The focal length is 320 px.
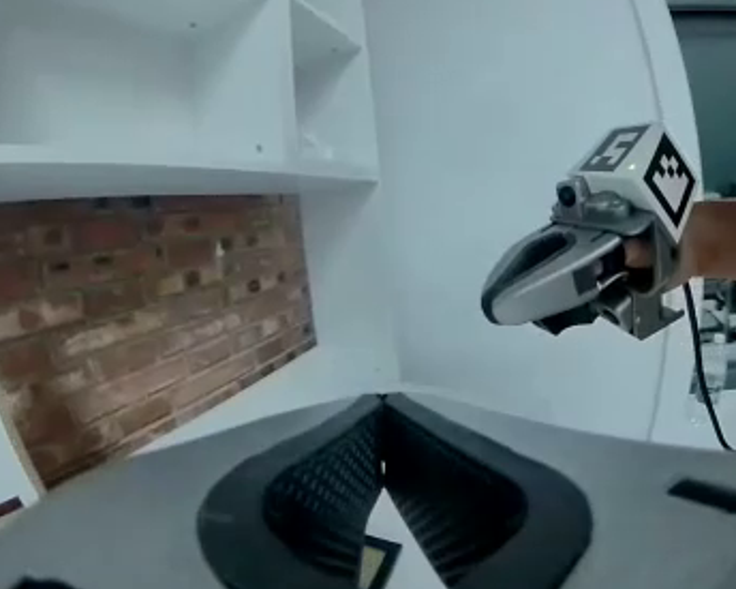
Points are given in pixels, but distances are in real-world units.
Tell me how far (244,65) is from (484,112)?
681 millimetres

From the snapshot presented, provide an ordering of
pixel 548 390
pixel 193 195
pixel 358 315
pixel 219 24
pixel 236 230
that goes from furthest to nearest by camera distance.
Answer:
pixel 548 390, pixel 358 315, pixel 236 230, pixel 193 195, pixel 219 24

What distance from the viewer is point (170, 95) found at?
48.0 centimetres

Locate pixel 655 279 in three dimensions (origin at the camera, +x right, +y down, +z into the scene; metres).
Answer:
(0.199, -0.003, 0.181)

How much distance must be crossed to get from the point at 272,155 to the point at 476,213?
25.45 inches

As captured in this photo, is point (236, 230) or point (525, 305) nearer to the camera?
point (525, 305)

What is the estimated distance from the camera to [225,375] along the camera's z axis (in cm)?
75.0

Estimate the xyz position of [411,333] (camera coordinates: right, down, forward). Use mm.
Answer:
(147, 132, 1099)

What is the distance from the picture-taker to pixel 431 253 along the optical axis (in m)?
0.998

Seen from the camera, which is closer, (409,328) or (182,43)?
(182,43)

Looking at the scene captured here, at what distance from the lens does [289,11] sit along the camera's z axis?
0.408m

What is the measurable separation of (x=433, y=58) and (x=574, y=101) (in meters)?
0.445

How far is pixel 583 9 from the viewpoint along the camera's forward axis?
595 mm

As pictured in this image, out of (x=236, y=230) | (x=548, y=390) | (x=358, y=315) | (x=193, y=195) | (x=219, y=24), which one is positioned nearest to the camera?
(x=219, y=24)

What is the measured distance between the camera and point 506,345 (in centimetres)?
97.1

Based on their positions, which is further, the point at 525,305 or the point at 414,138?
the point at 414,138

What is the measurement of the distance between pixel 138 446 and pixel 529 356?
102.6cm

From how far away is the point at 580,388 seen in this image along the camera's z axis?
902mm

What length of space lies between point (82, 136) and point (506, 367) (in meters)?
1.173

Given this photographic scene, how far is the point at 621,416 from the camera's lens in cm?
86.7

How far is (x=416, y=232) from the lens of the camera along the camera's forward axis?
100.0 centimetres

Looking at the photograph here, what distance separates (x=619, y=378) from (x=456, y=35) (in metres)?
1.167

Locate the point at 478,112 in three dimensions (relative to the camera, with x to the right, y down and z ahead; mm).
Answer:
(325, -524, 818)
